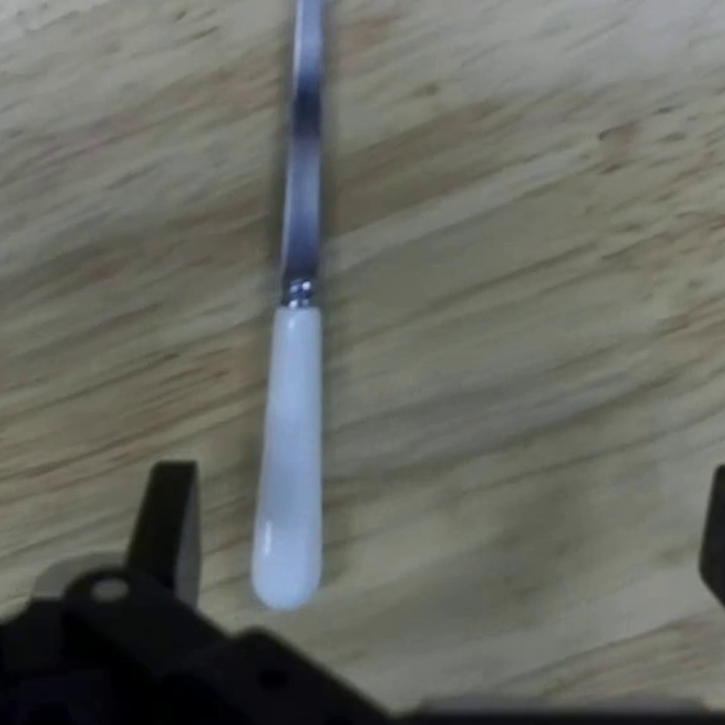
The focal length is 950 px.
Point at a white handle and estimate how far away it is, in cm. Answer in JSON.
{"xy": [290, 475], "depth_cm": 17.8}
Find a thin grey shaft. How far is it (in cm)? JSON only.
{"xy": [302, 210], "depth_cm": 16.8}
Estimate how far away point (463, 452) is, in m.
0.185
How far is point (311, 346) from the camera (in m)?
0.173
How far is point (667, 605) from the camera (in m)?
0.196
